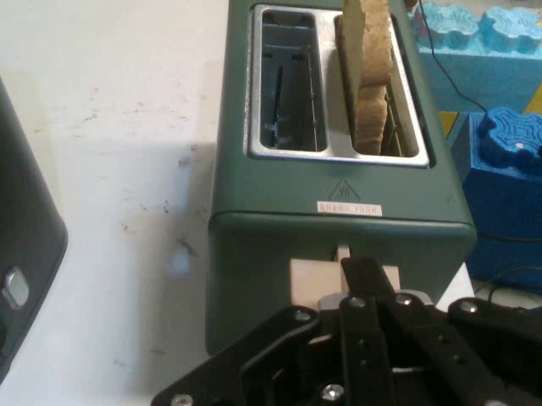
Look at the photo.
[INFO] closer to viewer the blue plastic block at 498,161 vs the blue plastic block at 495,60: The blue plastic block at 498,161
